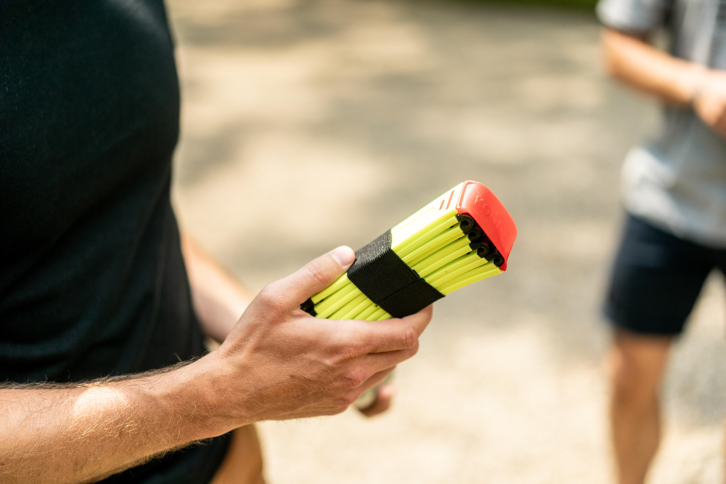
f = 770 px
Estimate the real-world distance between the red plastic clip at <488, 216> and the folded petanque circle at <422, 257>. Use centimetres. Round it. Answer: Looks like 6cm.
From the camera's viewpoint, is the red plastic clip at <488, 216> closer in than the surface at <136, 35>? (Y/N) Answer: Y
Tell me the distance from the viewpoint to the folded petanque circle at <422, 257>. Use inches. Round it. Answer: 22in from the camera.
